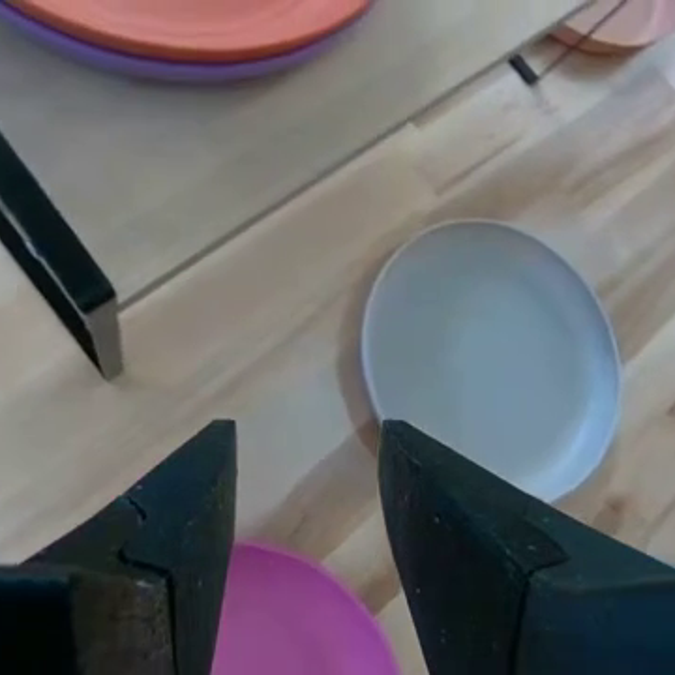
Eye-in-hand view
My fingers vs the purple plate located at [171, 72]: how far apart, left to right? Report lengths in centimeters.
left: 4.1 cm

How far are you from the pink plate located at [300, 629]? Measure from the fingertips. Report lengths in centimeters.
25.8 cm

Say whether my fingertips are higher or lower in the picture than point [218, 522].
higher

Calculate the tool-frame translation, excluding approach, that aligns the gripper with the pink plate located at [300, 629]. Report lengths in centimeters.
right: 1.1 cm; down: 20.2 cm

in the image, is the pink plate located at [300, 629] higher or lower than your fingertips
lower

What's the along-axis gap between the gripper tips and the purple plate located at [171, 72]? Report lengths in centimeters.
12.8 cm

